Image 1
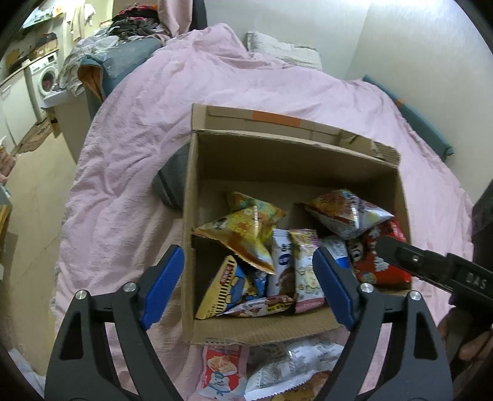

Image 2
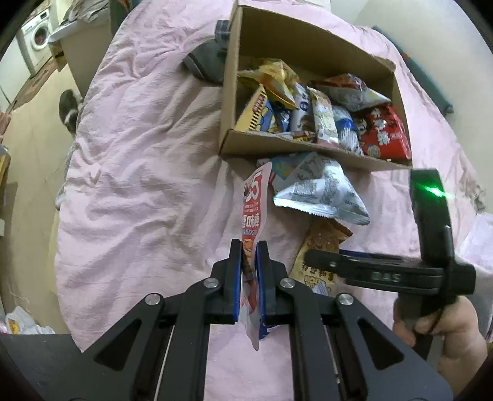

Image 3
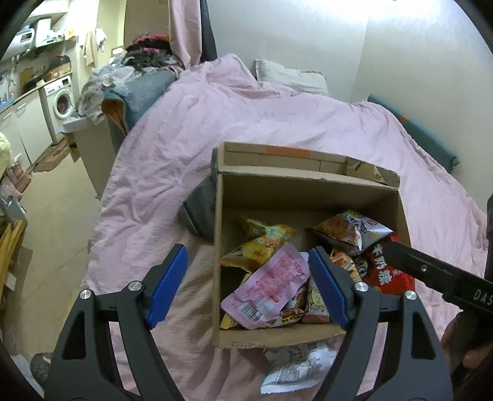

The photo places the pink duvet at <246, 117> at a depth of 26.9 in.
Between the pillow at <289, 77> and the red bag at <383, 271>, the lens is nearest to the red bag.
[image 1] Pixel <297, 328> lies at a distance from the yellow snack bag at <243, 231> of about 4.3 in.
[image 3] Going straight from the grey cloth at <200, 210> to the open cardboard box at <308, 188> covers 6.9 in.
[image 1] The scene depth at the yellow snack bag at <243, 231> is 7.3 in.
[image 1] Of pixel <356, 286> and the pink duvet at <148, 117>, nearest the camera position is pixel <356, 286>.
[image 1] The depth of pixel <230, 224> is 7.4 in.
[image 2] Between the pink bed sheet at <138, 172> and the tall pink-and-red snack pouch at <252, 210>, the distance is 6.0 in.
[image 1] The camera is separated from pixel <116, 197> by 10.1 in.
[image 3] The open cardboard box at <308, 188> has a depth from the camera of 9.3 in.
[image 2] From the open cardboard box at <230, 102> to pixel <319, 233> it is 6.8 in.
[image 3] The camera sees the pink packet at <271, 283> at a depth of 8.0 in.
